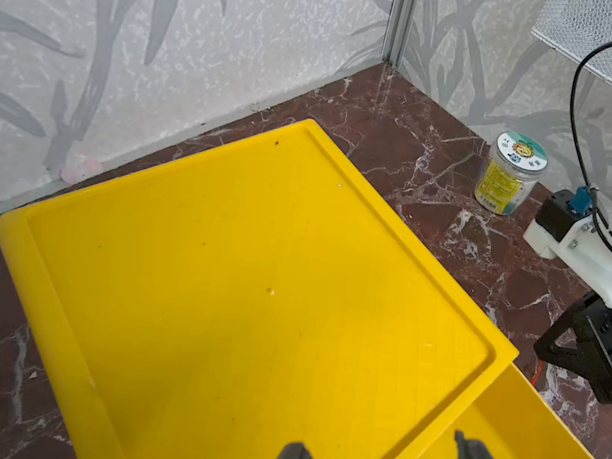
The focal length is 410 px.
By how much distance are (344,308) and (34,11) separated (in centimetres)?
42.8

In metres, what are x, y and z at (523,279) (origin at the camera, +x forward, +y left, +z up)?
(0.511, -0.296, -0.064)

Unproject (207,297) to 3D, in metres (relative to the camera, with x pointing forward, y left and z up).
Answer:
(0.214, 0.046, -0.031)

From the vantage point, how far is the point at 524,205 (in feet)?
1.953

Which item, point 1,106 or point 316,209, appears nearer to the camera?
point 316,209

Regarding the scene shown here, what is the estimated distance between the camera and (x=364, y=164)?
611 mm

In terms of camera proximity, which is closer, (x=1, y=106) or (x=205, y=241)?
(x=205, y=241)

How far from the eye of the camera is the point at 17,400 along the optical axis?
1.300 feet

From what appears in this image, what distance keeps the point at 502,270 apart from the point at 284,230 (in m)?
0.395

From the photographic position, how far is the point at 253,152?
0.278 m

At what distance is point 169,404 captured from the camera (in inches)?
7.25

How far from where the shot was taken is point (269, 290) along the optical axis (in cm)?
21.9

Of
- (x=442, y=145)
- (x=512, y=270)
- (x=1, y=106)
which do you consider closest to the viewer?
(x=1, y=106)

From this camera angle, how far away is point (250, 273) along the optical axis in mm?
224

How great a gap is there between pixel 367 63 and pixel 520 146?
373mm

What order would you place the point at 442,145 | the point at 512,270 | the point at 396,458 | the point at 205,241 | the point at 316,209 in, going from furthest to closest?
the point at 442,145 → the point at 512,270 → the point at 316,209 → the point at 205,241 → the point at 396,458

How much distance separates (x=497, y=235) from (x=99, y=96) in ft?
1.763

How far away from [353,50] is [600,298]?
25.15 inches

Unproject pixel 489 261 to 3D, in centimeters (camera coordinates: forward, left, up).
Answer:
(52.5, -25.3, -4.1)

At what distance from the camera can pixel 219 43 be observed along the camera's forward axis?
59.1cm

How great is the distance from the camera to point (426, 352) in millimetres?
204

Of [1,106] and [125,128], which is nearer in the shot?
[1,106]

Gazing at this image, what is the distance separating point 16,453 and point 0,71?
0.330 m
